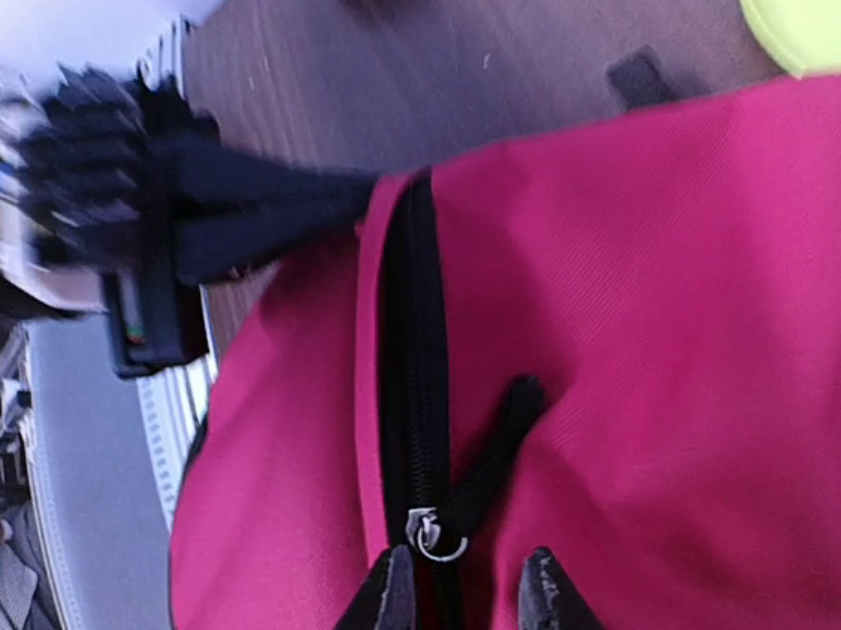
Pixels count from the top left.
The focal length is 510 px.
Q: For the longest reach from an image edge to the red fabric seen at 704,270, should the arm enter from the left or right edge?
A: left
Q: Suppose you stand behind the camera facing the same way. Which shoulder, left or right, is the red fabric seen at 704,270 closer to?
A: right
